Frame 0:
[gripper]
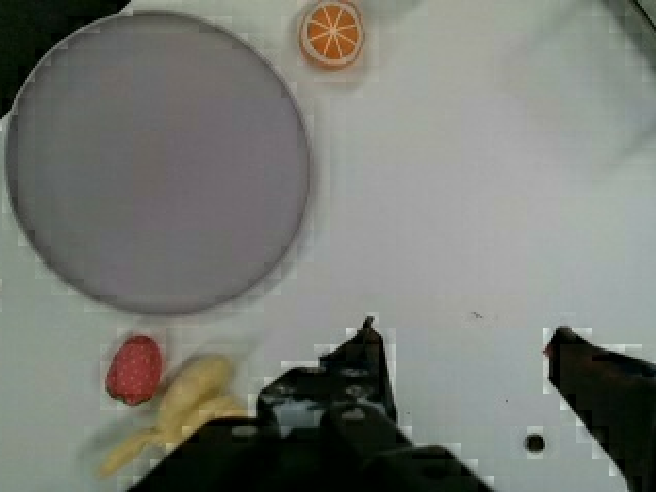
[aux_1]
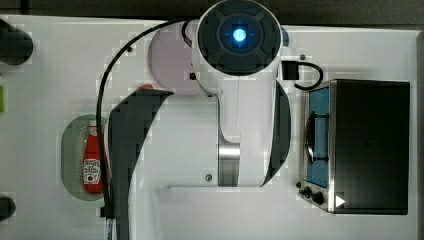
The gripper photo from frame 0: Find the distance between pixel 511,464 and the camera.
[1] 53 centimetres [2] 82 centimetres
1
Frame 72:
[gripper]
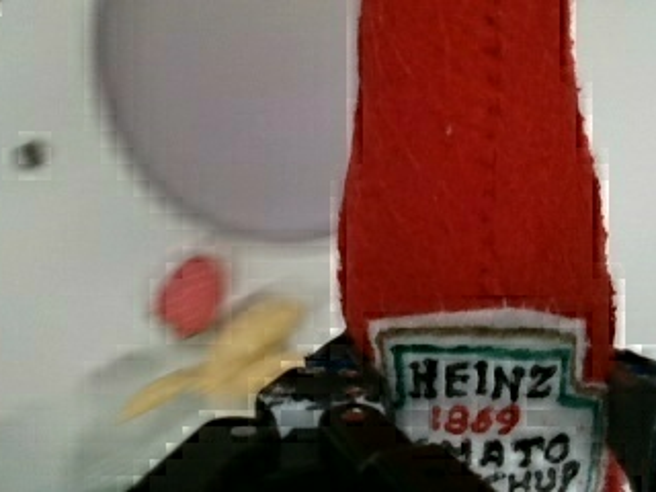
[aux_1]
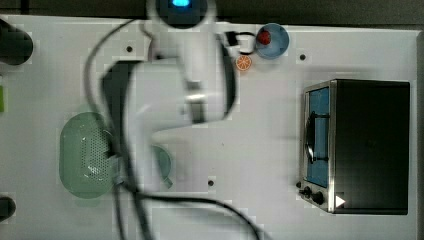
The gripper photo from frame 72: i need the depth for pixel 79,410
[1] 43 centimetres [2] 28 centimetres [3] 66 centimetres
1
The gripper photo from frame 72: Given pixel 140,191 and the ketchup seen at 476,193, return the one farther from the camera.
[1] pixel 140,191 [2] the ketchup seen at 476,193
1
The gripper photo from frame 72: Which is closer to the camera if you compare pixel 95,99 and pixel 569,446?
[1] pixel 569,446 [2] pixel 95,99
1
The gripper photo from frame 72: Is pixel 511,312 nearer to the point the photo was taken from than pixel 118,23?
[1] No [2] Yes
2
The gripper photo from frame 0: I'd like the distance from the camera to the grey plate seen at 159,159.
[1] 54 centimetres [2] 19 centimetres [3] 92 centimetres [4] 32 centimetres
1
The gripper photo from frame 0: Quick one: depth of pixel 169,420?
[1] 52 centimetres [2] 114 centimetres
1
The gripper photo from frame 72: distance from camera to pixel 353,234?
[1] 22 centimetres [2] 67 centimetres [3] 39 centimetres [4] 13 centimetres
4
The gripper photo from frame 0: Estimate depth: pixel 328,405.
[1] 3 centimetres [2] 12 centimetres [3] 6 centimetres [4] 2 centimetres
2
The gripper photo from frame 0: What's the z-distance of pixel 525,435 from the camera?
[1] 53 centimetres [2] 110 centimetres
1
